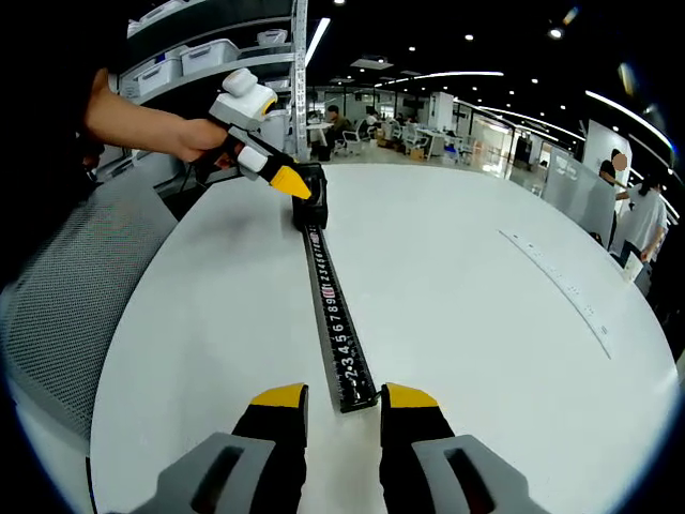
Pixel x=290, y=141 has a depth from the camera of 109.4 centimetres.
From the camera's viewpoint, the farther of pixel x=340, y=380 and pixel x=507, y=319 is pixel x=507, y=319.
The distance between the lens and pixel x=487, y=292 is 21.2 centimetres.
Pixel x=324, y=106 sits 465.4 centimetres from the camera.
